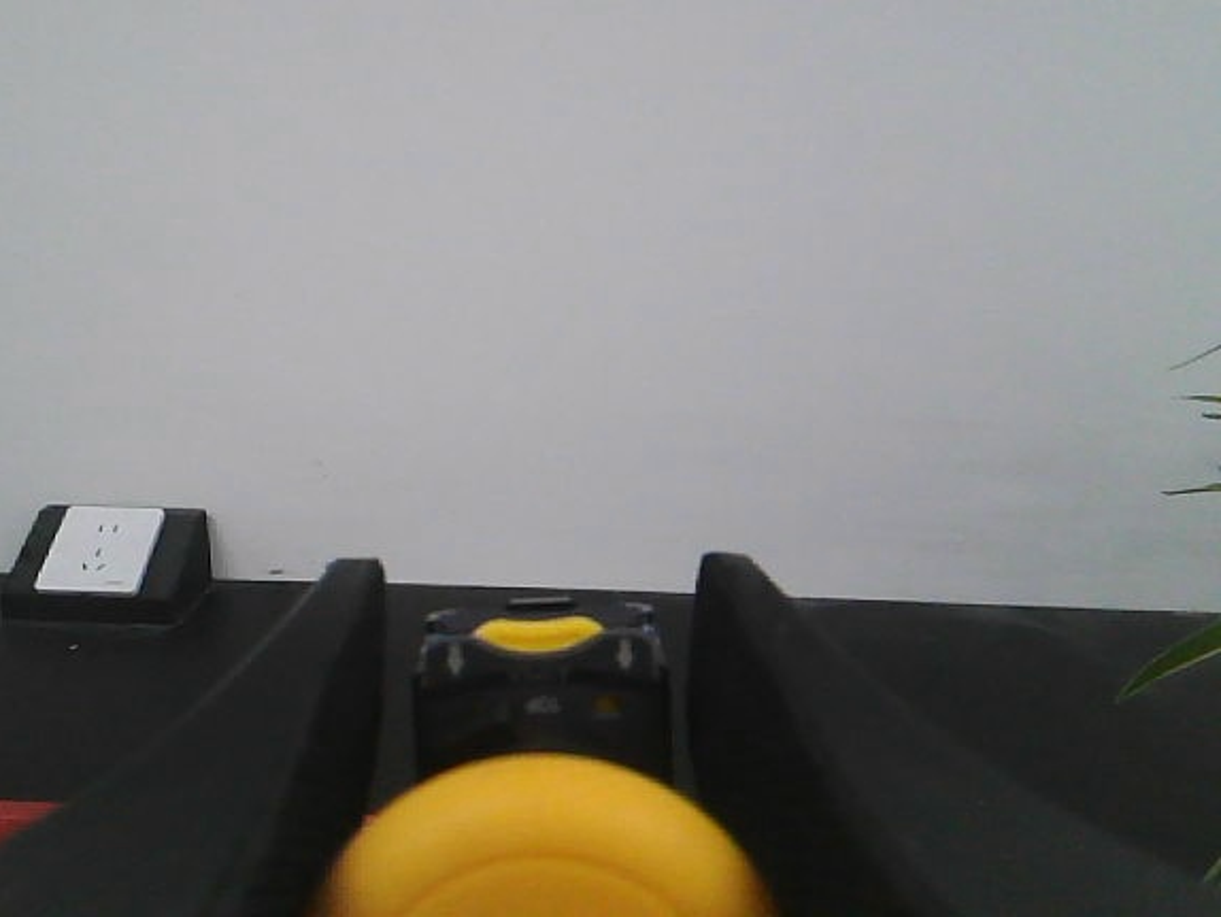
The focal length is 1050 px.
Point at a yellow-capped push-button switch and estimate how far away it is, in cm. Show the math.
Location: (566, 630)
Edges: (475, 636), (600, 632)
Apparent span = sqrt((600 - 475)^2 + (636 - 632)^2) = 125 px
Physical span ≈ 1.3 cm
Depth = focal length * physical span / apparent span = 1050 * 1.3 / 125 = 10.9 cm
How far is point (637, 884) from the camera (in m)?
0.081
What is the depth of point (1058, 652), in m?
0.854
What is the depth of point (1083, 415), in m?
0.897
